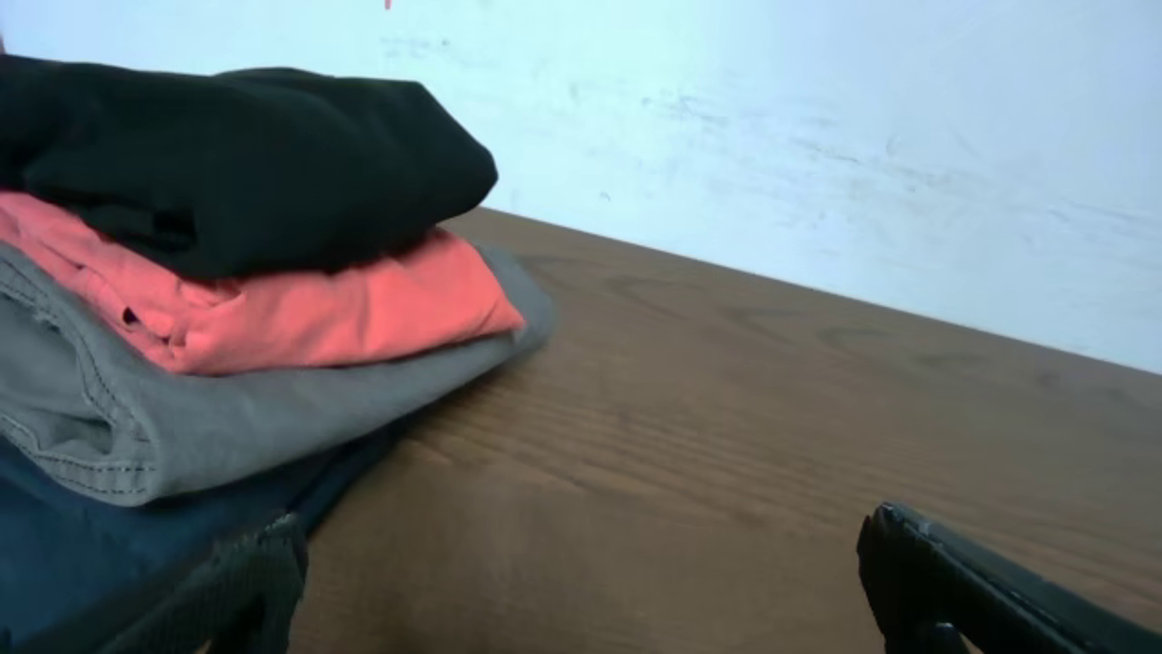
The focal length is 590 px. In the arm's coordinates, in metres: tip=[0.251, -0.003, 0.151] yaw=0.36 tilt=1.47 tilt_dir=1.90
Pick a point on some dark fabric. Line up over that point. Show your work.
Dark fabric: at (276, 169)
Going straight down, the gripper lands: below the image
Gap right in the image ≈ -0.105 m
Gap up in the image ≈ 0.133 m
Image right, in the arm's axes = (cos(yaw), sin(yaw)) = (cos(0.36), sin(0.36)) = (0.936, 0.352)
Image up, in the arm's axes = (-sin(yaw), cos(yaw)) = (-0.352, 0.936)
Move = gap right · image right + gap up · image up = -0.105 · (0.936, 0.352) + 0.133 · (-0.352, 0.936) = (-0.145, 0.088) m
Goal = tip + move = (0.251, -0.003) + (-0.145, 0.088) = (0.106, 0.085) m
Distance to move = √((-0.145)² + 0.088²) = 0.170 m
Already lined up (within 0.02 m)? 0.170 ≥ 0.02, so no
